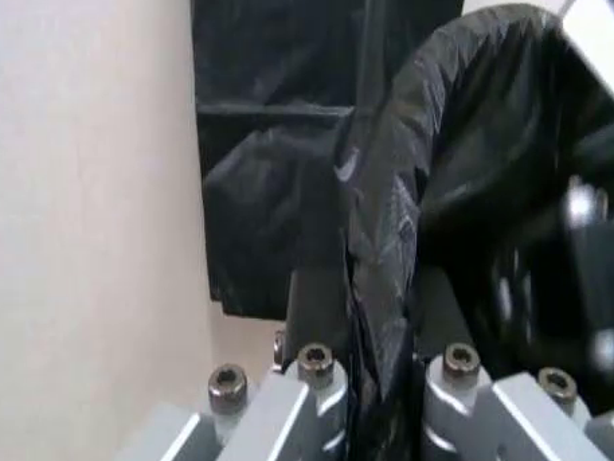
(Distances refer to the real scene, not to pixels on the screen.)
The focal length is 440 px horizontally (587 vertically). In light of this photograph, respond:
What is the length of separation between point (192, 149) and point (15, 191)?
0.486 ft

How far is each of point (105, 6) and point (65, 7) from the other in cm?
2.9

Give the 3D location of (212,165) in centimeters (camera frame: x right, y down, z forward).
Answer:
(-7.8, -4.0, 37.0)

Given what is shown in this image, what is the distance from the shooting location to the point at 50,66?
1.187ft

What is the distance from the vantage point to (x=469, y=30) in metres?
0.135

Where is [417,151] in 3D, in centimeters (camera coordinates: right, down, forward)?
(2.9, -1.5, 11.1)

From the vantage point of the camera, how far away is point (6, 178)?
0.370m

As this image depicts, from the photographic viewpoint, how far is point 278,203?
14.32 inches

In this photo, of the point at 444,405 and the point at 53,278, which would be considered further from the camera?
the point at 53,278

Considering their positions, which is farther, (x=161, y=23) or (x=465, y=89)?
(x=161, y=23)

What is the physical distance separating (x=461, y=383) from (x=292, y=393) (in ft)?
0.108

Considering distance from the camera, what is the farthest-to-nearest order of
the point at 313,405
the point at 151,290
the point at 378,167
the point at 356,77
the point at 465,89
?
the point at 151,290, the point at 356,77, the point at 465,89, the point at 378,167, the point at 313,405

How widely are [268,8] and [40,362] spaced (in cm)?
32.4

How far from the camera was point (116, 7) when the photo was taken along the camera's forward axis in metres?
0.368

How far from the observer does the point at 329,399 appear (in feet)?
0.271

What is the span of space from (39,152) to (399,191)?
0.367 m

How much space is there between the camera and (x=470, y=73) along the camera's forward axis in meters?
0.133

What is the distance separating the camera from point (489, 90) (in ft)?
0.460

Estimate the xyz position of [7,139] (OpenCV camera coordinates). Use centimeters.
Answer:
(-24.3, -5.5, 36.3)

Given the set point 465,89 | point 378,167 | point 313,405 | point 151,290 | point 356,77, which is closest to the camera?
point 313,405

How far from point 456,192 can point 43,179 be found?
36.5 centimetres

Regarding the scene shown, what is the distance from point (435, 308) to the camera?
0.338 ft

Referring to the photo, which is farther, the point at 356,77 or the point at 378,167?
the point at 356,77
